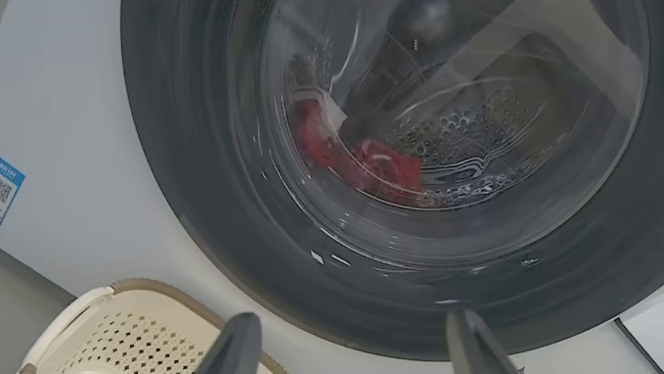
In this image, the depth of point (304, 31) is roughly 41.7cm.
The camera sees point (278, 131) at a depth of 44.6cm.
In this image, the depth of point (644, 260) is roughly 37.5cm.
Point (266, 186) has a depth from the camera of 44.0cm.
